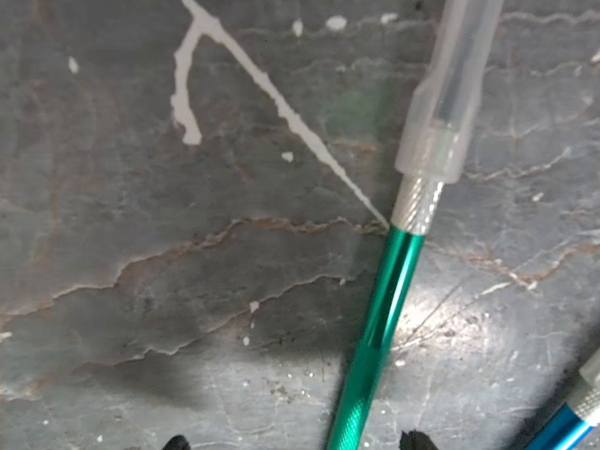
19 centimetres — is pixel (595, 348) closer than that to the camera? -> Yes
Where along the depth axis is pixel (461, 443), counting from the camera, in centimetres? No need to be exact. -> 11
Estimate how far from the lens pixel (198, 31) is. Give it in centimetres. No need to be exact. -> 7
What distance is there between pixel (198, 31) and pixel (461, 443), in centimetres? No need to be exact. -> 12
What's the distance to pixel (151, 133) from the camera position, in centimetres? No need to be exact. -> 8
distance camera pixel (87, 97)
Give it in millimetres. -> 77
